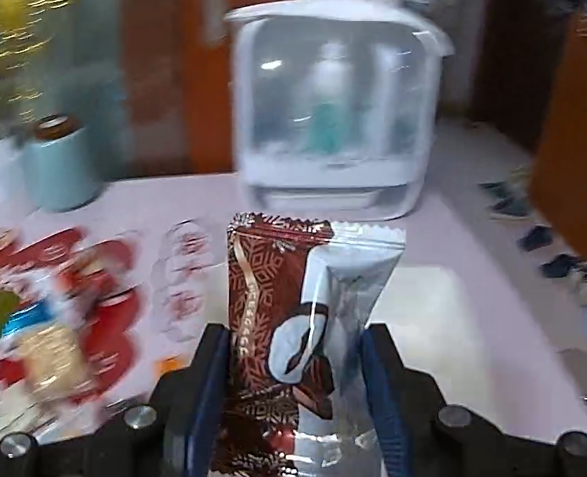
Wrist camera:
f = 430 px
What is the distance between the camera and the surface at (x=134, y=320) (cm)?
Its depth is about 45.8 cm.
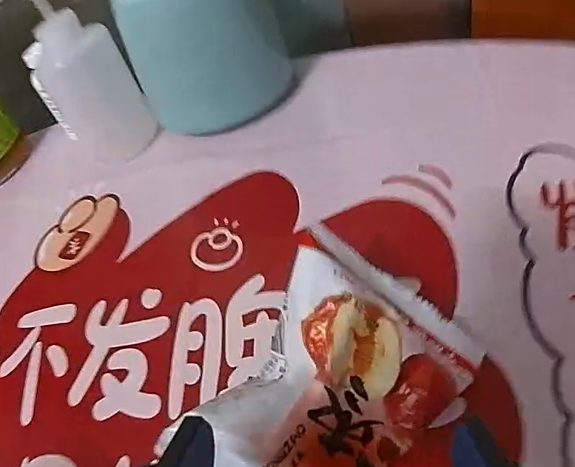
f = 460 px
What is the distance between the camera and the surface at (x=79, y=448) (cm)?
Its depth is about 20.7 cm.
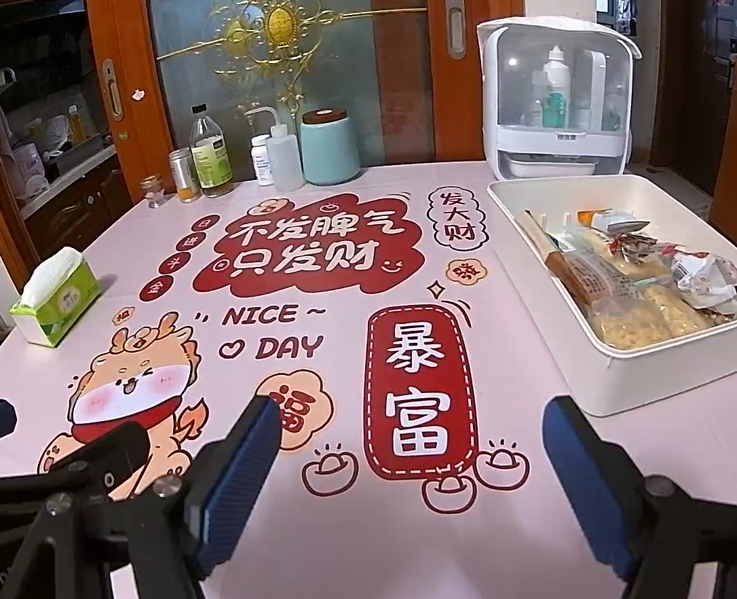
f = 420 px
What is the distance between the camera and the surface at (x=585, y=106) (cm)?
Its depth is about 56.7 cm.
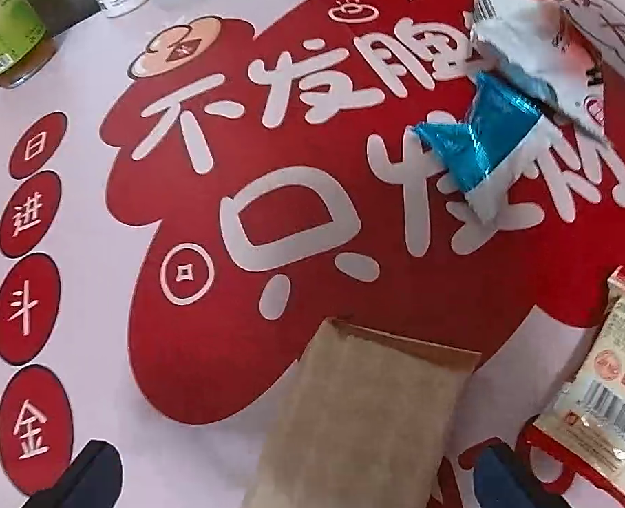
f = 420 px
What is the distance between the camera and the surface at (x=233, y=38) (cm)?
Its depth is about 26.3 cm.
